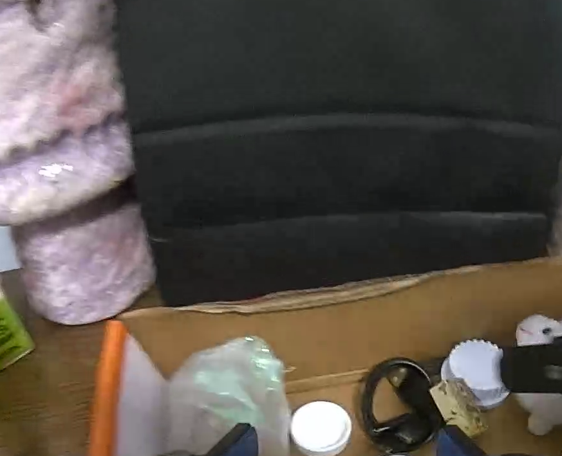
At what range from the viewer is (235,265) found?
0.286m

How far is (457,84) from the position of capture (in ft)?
0.773

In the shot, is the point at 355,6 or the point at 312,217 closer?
the point at 355,6

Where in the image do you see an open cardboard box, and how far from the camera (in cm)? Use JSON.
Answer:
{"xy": [348, 321], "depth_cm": 22.3}

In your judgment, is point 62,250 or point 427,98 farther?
point 62,250

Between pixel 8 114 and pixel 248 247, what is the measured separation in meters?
0.159

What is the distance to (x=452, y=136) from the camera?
0.251 m

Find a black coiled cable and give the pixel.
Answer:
(396, 404)

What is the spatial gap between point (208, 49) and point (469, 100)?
0.138 meters

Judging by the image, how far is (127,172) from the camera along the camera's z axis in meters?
0.261

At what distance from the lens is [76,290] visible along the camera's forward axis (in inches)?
11.47

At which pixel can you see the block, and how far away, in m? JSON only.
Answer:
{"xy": [459, 402], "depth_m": 0.204}

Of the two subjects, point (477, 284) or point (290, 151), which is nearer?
point (477, 284)

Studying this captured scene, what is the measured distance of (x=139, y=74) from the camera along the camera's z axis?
0.229 m

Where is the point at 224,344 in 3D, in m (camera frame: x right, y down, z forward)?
(-0.027, 0.053, 0.214)

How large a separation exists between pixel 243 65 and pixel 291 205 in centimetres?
8.5

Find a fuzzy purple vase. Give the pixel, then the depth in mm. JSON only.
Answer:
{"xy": [39, 134], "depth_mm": 226}

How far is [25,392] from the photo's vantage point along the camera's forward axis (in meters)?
0.262

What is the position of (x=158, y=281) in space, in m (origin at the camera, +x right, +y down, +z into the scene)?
(-0.076, 0.031, 0.287)

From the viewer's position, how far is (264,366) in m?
0.196

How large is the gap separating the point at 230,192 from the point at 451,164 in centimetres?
12.5
